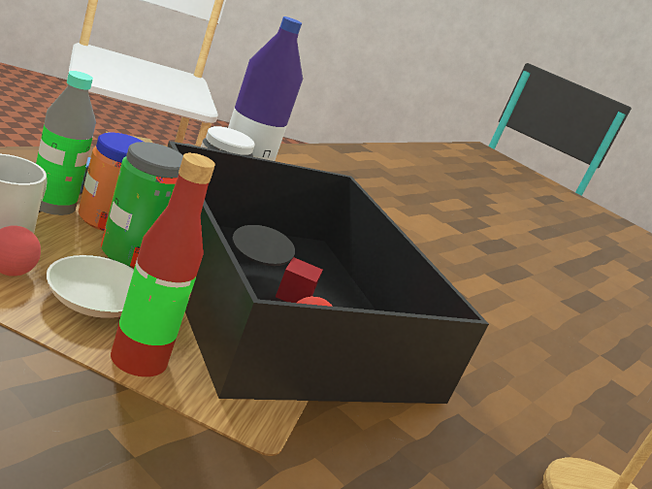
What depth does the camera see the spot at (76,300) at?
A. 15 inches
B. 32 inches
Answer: B. 32 inches
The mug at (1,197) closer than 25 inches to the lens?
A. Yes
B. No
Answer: B. No
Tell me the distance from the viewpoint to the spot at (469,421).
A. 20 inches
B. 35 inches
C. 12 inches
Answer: B. 35 inches
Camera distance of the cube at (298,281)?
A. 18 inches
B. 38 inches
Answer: B. 38 inches
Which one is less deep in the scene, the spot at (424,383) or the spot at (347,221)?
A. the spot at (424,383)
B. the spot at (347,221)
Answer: A. the spot at (424,383)
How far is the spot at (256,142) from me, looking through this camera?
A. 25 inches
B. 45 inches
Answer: B. 45 inches
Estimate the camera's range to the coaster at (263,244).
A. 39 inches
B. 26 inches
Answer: A. 39 inches
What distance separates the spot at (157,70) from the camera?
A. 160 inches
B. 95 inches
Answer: B. 95 inches
